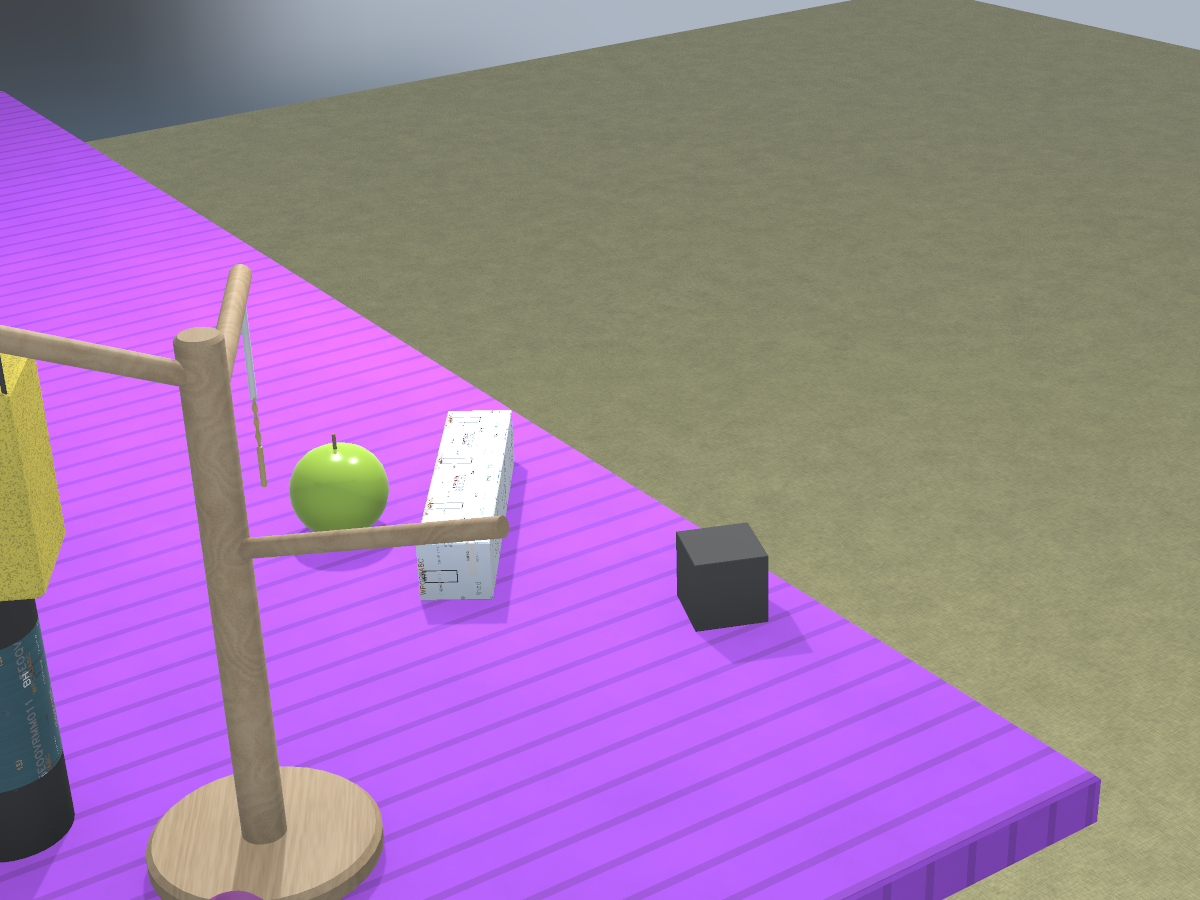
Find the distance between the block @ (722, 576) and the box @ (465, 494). 7.4 inches
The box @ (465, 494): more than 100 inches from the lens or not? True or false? false
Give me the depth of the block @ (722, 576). 42.2 inches
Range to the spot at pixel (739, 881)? 34.5 inches
